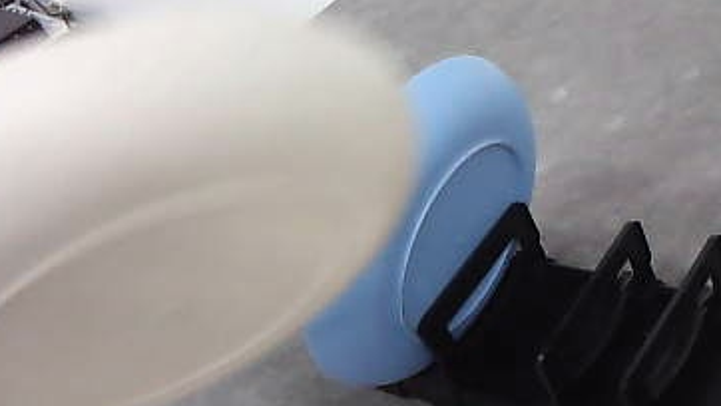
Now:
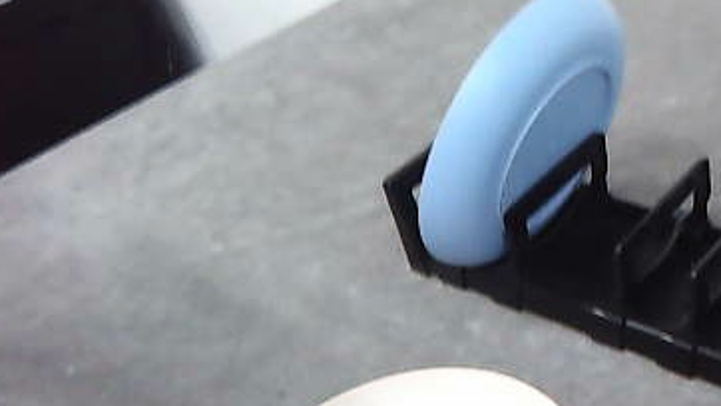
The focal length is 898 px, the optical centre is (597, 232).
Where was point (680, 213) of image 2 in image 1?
[623, 276]
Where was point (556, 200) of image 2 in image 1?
[483, 287]
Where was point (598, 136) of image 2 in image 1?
[518, 204]
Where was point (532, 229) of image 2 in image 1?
[458, 330]
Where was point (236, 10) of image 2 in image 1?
hidden
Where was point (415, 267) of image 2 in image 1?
hidden
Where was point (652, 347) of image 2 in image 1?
out of view
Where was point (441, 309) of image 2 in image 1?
out of view
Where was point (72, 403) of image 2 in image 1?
out of view
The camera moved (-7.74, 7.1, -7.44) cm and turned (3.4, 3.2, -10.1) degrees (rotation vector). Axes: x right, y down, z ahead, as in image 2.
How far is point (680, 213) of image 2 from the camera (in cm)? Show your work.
In image 1: (623, 276)
Lens distortion: small
Corrected for the turn = (623, 276) rotated by (-3.4, -3.2, 10.1) degrees = (560, 329)
Shift in x = 560 - 680 = -120 px
Pixels from centre = 560 - 597 = -37 px
Depth = (focal length × move right - pixels from centre × move ahead) / shift = (898 × (-7.74) - (-37) × (-7.44)) / (-120) = (-6950.52 - 275.28) / (-120) = -7225.8 / (-120) = 60.2 cm
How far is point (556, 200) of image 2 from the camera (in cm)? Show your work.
In image 1: (483, 287)
Lens distortion: small
Corrected for the turn = (483, 287) rotated by (-3.4, -3.2, 10.1) degrees = (418, 316)
Shift in x = 418 - 556 = -138 px
Pixels from centre = 418 - 597 = -179 px
Depth = (focal length × move right - pixels from centre × move ahead) / shift = (898 × (-7.74) - (-179) × (-7.44)) / (-138) = (-6950.52 - 1331.76) / (-138) = -8282.28 / (-138) = 60.0 cm
